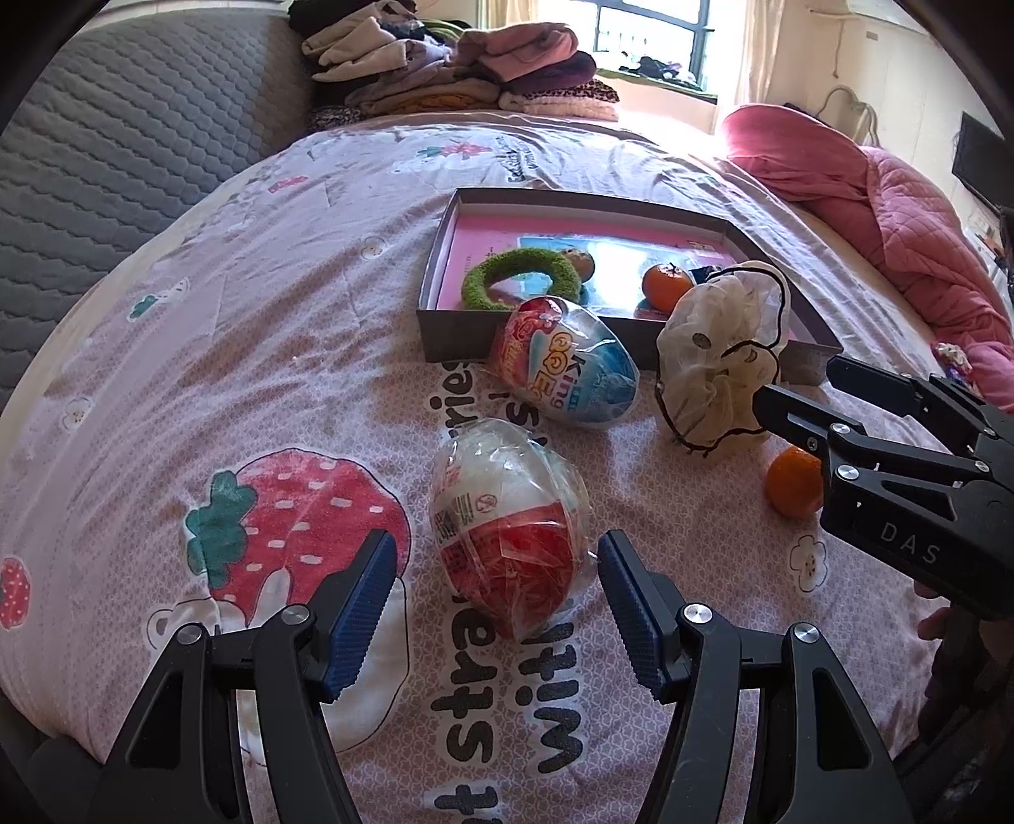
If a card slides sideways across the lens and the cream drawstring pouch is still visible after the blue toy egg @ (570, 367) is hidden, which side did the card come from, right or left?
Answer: left
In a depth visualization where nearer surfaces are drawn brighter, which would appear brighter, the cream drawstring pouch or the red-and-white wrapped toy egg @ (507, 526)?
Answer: the red-and-white wrapped toy egg
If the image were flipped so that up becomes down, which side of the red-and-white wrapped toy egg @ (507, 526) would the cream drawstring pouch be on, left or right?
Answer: right
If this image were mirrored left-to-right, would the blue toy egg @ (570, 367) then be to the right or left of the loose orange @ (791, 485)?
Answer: right
